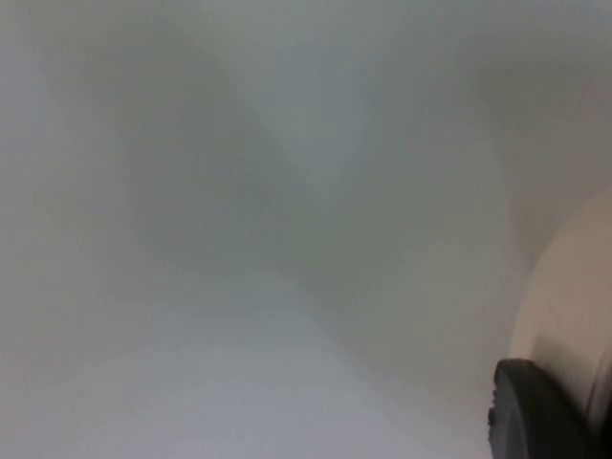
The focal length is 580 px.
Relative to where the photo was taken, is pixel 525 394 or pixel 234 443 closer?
pixel 525 394

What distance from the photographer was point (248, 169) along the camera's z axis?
0.670ft

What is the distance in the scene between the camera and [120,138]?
0.205 m

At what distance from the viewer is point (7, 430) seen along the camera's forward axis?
0.222m

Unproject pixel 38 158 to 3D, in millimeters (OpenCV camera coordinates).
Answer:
(-95, -29, 207)

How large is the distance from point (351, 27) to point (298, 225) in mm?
69

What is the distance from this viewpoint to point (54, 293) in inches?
8.43

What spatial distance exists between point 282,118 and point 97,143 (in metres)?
0.066

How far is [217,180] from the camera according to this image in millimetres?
206

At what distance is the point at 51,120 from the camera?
0.672 feet

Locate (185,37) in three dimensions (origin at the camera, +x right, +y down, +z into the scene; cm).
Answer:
(-4.2, -6.8, 20.0)

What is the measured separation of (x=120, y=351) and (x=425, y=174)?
0.128 m

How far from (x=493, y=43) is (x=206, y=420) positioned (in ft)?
0.556

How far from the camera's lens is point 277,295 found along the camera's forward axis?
0.699ft

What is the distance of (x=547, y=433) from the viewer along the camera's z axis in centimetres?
8.8

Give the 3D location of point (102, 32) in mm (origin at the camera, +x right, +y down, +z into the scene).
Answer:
(-70, -70, 200)

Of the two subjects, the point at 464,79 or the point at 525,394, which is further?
the point at 464,79

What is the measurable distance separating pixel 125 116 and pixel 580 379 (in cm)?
16.3

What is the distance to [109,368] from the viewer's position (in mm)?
218

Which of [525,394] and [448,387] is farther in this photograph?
[448,387]

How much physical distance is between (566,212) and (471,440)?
0.091 m
